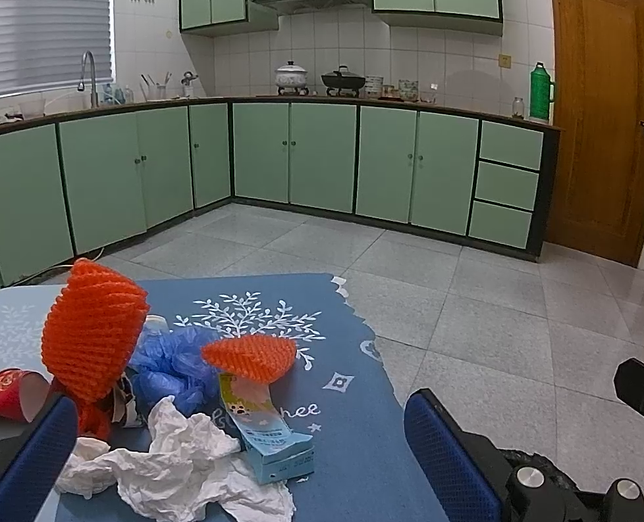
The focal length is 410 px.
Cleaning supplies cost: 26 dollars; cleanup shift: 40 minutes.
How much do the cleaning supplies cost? 26 dollars
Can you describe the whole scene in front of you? You are in a kitchen with green cabinets, a dark-edged counter and a pale tiled floor. In front of you is a table with a blue patterned cover, holding orange foam netting, crumpled white tissue, a blue plastic wad and a light blue carton. Two dark blue gripper pads show at the lower edges of the view.
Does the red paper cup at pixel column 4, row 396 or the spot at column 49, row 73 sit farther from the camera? The spot at column 49, row 73
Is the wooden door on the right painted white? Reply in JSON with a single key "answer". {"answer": "no"}
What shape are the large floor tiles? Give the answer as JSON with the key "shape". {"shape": "square"}
